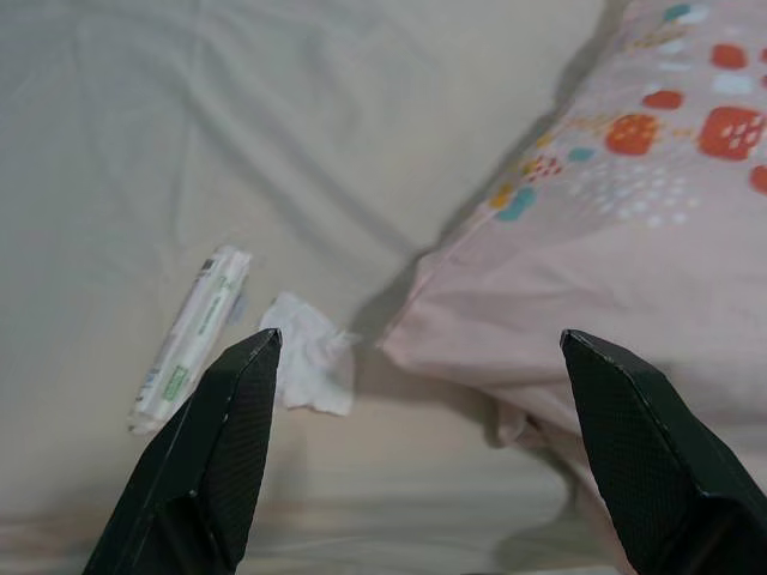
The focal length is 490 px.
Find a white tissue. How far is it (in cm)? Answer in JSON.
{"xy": [315, 371], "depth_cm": 34.6}
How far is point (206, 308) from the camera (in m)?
0.355
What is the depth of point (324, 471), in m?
0.323
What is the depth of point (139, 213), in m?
0.410
